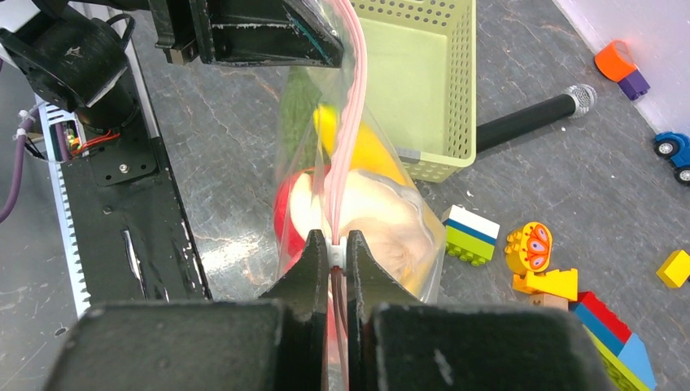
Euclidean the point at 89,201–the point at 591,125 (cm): 71.2
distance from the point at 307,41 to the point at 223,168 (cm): 27.3
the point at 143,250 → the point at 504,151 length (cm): 49.1
